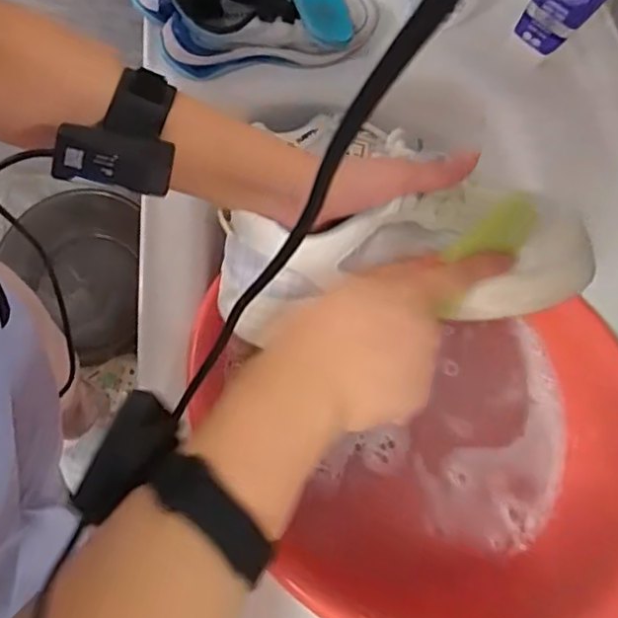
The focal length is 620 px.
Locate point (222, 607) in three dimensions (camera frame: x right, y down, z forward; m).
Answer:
(-0.044, 0.126, 0.313)

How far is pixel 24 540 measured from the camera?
41.2cm

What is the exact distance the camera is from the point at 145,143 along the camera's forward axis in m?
0.335

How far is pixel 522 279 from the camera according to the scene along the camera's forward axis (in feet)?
1.518

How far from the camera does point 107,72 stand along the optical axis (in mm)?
345

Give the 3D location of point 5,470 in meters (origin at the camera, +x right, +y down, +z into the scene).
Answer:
(-0.171, 0.089, 0.350)

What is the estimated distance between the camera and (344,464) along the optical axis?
0.614 meters

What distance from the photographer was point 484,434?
64.3 cm

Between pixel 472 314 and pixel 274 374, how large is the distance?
16.9 centimetres

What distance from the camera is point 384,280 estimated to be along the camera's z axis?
40.0cm

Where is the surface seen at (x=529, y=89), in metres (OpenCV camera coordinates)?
(0.232, -0.243, 0.707)

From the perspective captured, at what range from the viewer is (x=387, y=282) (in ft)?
1.311

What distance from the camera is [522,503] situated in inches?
25.05
